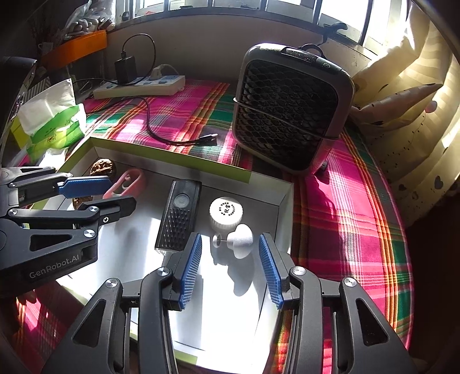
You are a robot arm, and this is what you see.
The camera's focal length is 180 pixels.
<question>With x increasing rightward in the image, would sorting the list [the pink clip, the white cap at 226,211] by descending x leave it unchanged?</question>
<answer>No</answer>
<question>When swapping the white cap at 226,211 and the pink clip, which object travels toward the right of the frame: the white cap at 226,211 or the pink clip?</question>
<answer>The pink clip</answer>
